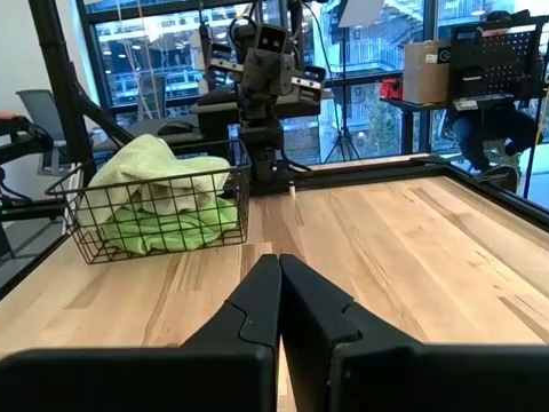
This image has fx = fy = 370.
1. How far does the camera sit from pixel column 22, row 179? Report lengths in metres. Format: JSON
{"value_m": 3.006}
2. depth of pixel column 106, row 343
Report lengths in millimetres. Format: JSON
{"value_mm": 361}
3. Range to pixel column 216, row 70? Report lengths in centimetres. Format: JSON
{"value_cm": 56.4}
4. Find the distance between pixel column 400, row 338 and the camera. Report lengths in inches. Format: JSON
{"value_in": 2.4}
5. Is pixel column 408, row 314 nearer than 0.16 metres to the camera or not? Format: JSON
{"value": false}
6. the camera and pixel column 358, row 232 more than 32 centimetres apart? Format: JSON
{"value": true}
